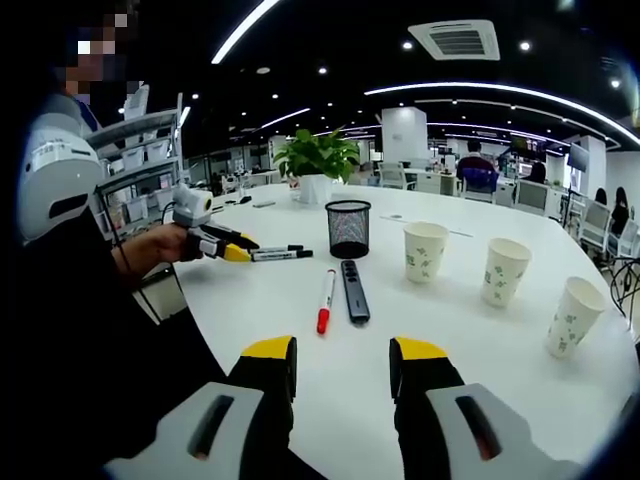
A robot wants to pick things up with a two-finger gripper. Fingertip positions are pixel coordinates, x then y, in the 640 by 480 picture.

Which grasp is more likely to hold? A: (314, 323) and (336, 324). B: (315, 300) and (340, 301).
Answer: B

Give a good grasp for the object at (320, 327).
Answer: [[316, 300], [340, 300]]

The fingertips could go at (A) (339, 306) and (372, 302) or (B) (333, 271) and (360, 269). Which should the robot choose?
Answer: A

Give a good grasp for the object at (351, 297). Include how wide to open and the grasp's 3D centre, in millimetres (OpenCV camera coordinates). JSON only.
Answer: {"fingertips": [[339, 292], [367, 292]], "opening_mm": 41, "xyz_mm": [25, 71, 301]}

